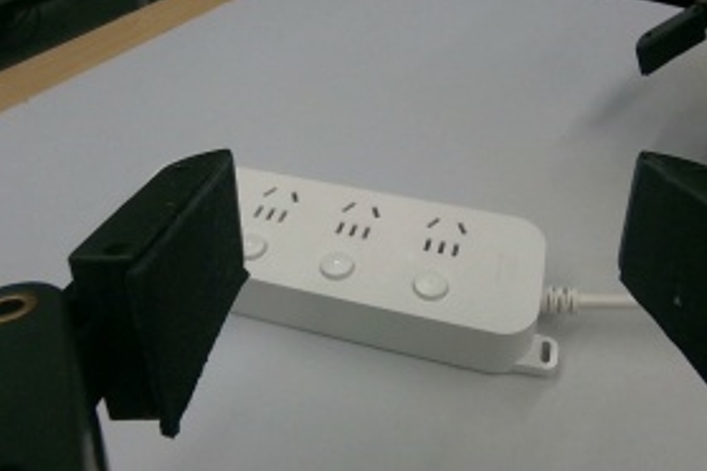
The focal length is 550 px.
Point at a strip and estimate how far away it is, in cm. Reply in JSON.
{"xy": [388, 267], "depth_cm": 24.2}
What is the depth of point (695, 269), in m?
0.088
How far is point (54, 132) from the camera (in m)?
0.371
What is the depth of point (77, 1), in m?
1.927
